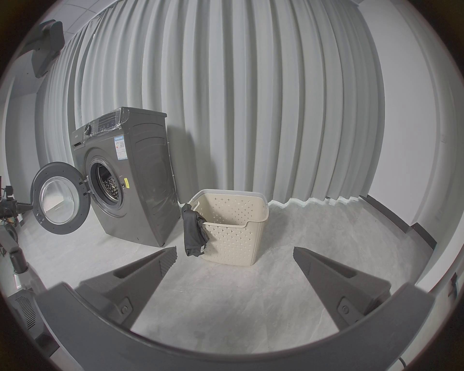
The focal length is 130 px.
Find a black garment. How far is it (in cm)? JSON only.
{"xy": [194, 229], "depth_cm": 50.4}
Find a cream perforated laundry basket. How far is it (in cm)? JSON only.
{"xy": [234, 227], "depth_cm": 51.9}
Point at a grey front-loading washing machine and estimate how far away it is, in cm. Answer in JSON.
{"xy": [130, 174], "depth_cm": 50.5}
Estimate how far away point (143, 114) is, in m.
0.532
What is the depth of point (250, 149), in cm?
101.5
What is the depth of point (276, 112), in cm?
88.1
